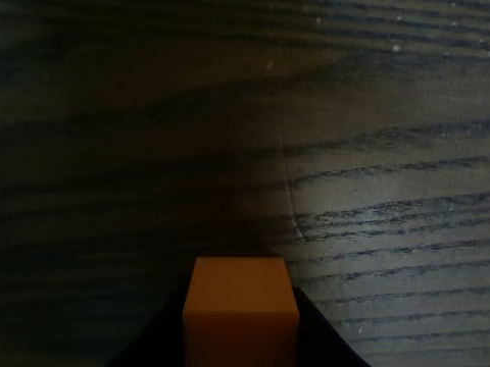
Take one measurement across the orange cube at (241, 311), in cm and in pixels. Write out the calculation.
Physical span ≈ 2.6 cm
Edges: (183, 311), (297, 311)
Span in pixels = 297 - 183 = 114 px
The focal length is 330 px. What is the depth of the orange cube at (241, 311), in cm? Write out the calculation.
Distance = focal length · physical span / span in pixels = 330 · 2.6 / 114 = 7.5 cm
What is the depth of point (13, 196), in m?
0.091
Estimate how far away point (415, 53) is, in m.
0.086
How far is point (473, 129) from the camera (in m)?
0.091
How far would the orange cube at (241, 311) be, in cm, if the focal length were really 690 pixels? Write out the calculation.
Distance = focal length · physical span / span in pixels = 690 · 2.6 / 114 = 15.7 cm
